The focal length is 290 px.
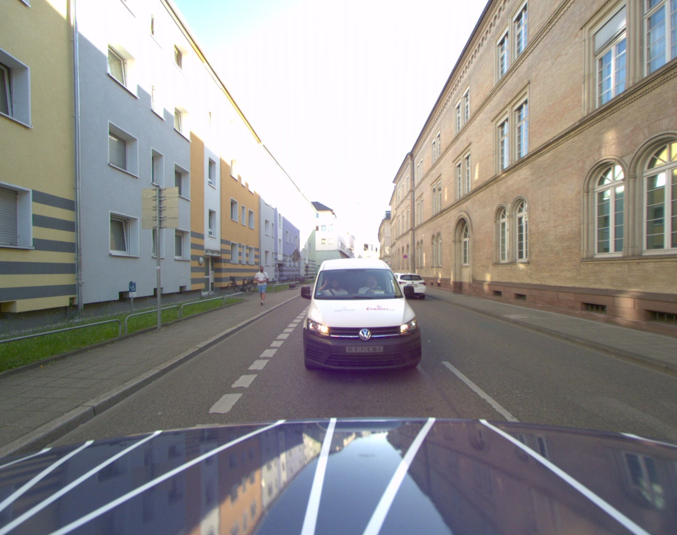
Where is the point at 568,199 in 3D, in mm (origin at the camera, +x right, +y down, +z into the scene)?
(7366, -2153, 9499)

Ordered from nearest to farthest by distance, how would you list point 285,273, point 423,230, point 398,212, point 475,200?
1. point 475,200
2. point 423,230
3. point 285,273
4. point 398,212

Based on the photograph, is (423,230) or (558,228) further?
(423,230)

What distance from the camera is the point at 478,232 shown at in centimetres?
1603

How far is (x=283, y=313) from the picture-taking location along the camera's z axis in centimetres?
1150

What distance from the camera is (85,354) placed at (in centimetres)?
530

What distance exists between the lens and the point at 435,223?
78.3 feet

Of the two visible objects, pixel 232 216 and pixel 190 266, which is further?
pixel 232 216

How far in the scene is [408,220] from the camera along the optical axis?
33.9m

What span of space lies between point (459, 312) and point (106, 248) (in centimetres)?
1266

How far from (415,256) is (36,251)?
93.7ft

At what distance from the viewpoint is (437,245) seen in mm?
23448

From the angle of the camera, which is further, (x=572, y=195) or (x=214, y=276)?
(x=214, y=276)

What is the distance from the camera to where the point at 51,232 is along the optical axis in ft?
23.3

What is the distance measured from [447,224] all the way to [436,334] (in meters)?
15.1

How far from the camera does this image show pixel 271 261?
2700 centimetres

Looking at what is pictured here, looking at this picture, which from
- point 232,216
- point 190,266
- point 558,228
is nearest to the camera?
point 558,228

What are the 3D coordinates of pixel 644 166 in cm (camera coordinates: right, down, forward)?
(742, -244, 724)

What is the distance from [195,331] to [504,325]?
30.4 feet

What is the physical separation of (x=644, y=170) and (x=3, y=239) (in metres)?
15.0

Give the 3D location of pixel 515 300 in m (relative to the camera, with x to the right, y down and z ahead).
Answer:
(7.40, 1.40, 12.32)

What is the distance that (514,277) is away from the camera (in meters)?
12.5

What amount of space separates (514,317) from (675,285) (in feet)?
13.8
